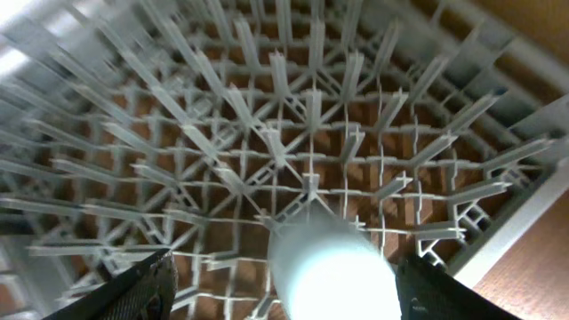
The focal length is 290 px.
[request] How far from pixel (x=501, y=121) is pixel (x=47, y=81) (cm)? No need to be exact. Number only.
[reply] 54
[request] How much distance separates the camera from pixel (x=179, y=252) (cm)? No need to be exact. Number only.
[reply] 31
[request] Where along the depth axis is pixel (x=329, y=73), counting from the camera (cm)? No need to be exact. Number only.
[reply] 35
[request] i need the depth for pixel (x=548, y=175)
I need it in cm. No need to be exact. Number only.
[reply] 30
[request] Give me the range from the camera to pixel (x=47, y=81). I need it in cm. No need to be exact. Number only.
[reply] 35
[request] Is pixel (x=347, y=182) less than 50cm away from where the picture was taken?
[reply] yes
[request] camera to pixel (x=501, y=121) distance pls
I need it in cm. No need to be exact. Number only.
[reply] 33
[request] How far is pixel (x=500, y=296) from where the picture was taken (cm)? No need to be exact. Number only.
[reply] 29
